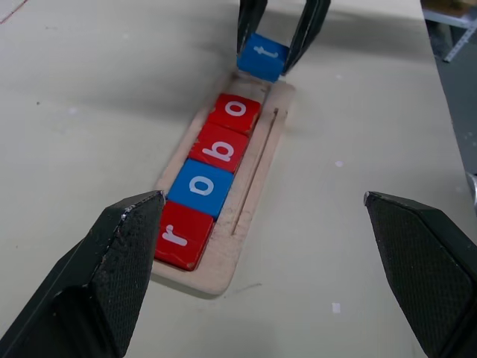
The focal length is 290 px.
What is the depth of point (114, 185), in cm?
16.2
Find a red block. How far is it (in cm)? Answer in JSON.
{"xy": [179, 233], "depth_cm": 15.0}
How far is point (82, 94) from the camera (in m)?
0.194
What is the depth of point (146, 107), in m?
0.195
